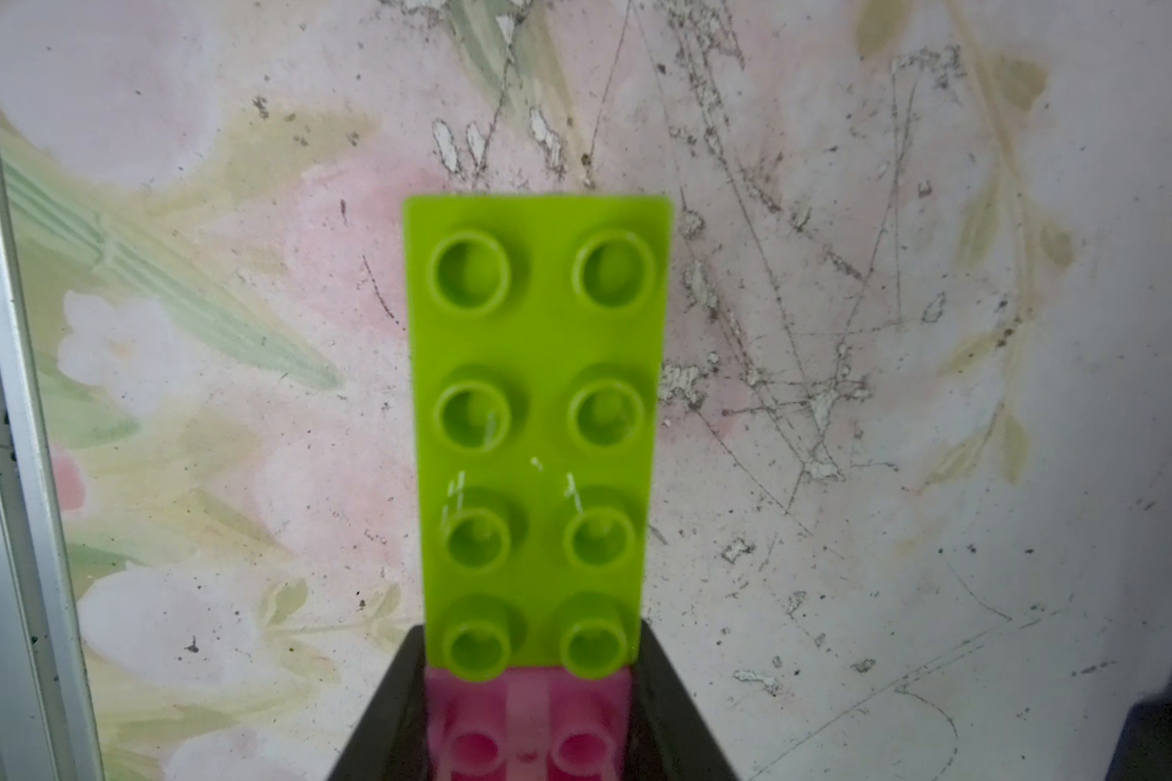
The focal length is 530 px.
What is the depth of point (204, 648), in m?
0.221
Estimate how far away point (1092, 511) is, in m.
0.218
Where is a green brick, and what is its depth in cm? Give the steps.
Location: (533, 276)
Opposite edges: (538, 196), (538, 665)
Span in the image = 665 - 196 = 469 px
Real span ~ 6.1 cm
Depth = focal length * real span / span in the image = 530 * 6.1 / 469 = 6.9 cm
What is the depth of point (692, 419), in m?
0.199
